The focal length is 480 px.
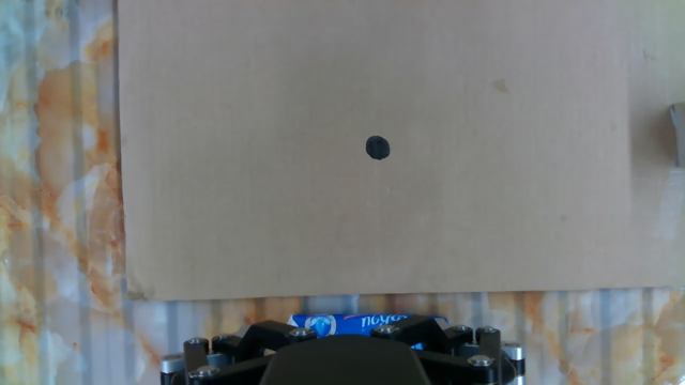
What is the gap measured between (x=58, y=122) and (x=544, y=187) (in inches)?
17.57

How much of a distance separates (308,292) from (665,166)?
34.7 cm

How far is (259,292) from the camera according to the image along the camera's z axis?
0.442m

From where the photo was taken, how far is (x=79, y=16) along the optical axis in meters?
0.439

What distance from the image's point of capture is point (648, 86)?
442 millimetres

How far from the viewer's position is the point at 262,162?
1.436 feet

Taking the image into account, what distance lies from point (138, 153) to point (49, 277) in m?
0.141

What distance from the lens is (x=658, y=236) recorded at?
17.55 inches

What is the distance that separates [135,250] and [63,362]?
0.407ft

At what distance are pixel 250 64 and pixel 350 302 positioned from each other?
9.24 inches

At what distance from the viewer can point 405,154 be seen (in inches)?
17.30

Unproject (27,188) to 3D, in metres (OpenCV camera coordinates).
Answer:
(-0.291, -0.010, 0.442)

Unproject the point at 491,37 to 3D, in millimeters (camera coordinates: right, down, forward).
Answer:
(131, -146, 439)

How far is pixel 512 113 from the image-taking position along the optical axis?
0.440 m

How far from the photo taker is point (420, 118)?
43.9 cm

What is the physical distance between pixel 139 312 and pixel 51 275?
0.286ft

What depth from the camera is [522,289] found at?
0.445 meters

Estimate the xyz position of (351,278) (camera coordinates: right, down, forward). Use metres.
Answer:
(0.005, 0.073, 0.442)
